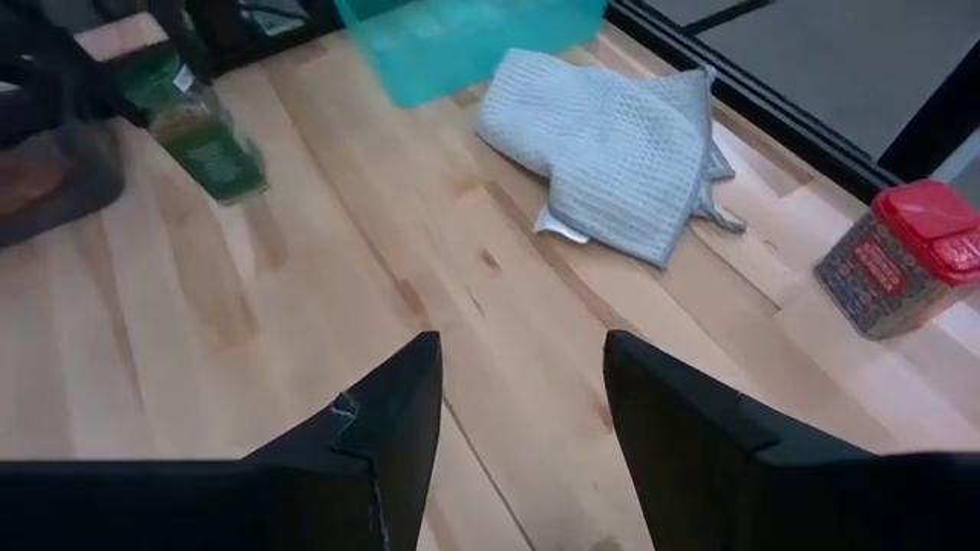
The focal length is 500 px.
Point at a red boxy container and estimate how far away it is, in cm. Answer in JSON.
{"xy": [896, 273], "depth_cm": 29.9}
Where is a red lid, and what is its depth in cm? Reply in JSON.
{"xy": [924, 211], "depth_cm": 28.6}
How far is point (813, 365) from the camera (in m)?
0.326
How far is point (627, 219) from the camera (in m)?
0.380
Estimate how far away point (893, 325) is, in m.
0.316
